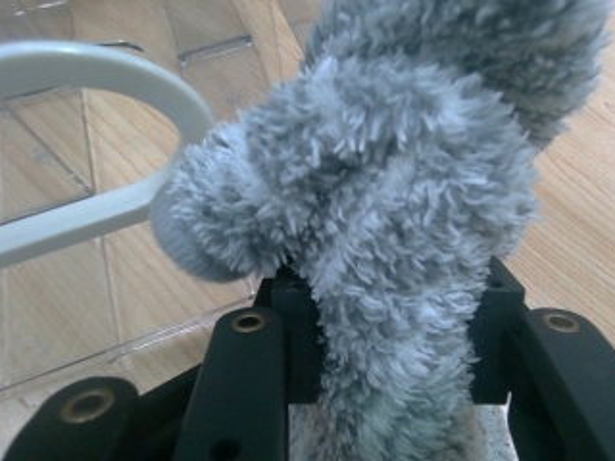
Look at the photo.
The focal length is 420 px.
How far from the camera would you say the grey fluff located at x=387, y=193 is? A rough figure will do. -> 7 centimetres.
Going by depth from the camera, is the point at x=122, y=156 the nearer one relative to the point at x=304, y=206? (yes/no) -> No.
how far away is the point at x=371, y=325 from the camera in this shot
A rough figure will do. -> 7 centimetres.
